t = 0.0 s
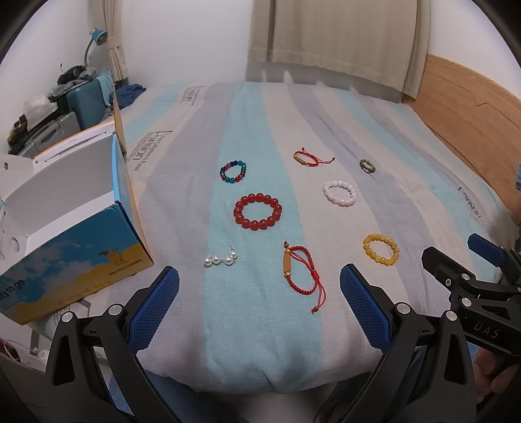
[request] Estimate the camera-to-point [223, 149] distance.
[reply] Roughly 18.8 inches
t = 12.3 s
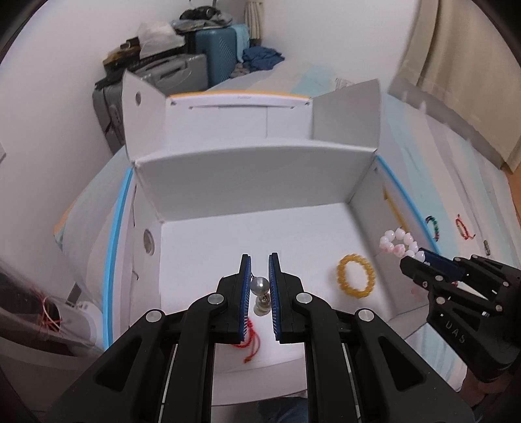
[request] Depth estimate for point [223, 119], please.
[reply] Roughly 15.7 inches
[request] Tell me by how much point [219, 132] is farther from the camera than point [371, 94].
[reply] Roughly 6.7 inches
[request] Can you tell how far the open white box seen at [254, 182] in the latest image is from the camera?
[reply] Roughly 10.3 inches
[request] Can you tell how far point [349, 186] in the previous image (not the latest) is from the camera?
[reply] Roughly 15.0 inches
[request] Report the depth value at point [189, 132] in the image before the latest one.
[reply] Roughly 22.1 inches
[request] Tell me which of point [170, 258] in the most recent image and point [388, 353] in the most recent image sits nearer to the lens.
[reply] Point [388, 353] in the most recent image
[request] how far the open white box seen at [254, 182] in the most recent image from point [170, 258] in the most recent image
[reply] Roughly 6.2 inches
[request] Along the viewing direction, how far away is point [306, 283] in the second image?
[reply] Roughly 9.9 inches
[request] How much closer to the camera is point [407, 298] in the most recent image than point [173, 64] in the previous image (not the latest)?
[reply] 28.0 inches
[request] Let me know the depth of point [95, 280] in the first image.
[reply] Roughly 7.3 inches
